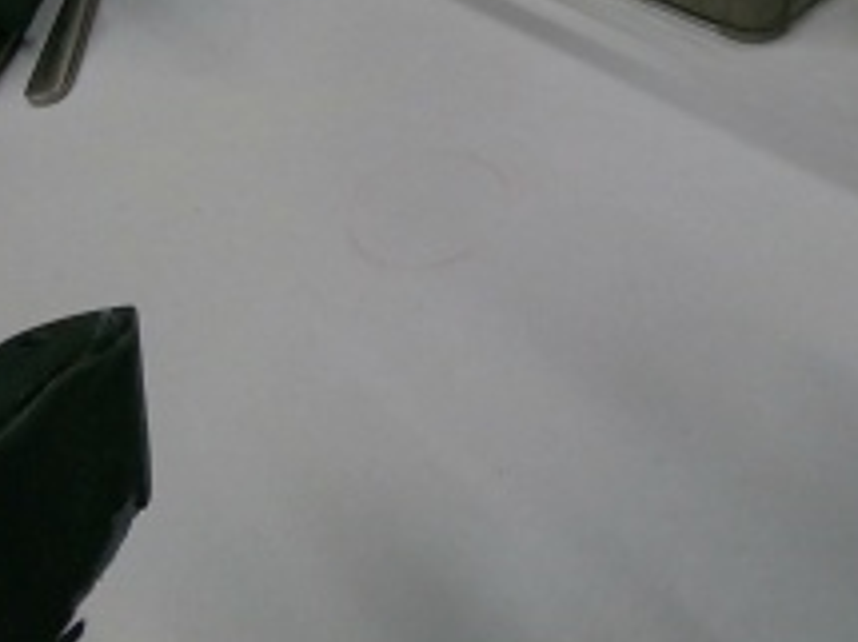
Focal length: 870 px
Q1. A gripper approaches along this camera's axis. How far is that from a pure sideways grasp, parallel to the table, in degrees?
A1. 51

